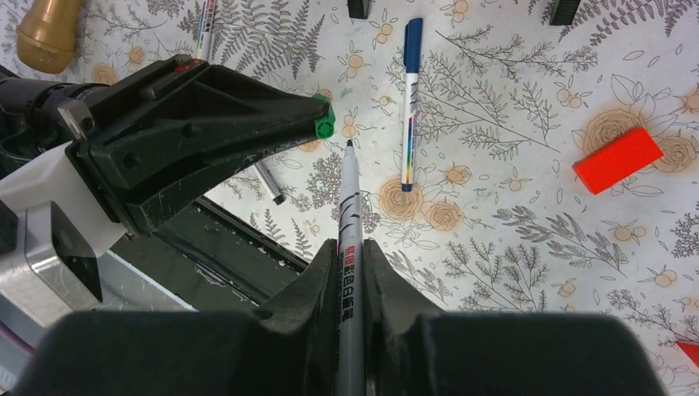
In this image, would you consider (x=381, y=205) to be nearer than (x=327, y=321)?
No

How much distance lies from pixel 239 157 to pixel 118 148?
0.207 feet

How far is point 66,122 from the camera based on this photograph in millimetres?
162

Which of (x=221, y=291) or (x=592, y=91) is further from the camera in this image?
(x=221, y=291)

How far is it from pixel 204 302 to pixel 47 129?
27.2 centimetres

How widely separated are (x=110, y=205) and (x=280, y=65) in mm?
205

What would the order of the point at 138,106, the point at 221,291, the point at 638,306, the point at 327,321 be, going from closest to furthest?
the point at 327,321 → the point at 138,106 → the point at 638,306 → the point at 221,291

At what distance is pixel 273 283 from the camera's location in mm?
389

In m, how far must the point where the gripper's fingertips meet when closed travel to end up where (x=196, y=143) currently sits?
0.106

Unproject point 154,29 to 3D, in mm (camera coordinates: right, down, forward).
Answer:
(-206, -179, 366)

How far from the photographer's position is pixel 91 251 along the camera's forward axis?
177 mm

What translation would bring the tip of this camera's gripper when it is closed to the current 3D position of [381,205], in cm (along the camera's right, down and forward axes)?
(2.7, -1.5, 18.5)

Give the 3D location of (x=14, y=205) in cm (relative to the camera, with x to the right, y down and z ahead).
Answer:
(-14.5, 0.2, 15.1)

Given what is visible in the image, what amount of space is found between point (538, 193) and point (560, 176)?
2.0 cm

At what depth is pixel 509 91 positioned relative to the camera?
0.925 ft

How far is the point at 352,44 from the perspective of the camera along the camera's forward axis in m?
0.311

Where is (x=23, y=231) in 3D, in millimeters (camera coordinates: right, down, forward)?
(-133, 12, 142)

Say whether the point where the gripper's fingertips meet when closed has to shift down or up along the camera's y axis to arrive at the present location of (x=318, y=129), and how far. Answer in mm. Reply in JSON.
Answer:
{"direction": "up", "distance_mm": 62}

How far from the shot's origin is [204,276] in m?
0.411

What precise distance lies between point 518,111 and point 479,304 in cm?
17.2

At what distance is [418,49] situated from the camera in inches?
11.32

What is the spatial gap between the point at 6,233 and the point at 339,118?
24.4cm

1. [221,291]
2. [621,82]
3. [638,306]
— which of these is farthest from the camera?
[221,291]

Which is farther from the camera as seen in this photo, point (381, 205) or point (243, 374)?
point (381, 205)

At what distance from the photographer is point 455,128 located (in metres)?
0.300

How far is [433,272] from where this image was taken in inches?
13.11

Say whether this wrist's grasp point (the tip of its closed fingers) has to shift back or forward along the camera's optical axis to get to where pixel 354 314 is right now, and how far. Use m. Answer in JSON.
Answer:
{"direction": "back", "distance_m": 0.043}
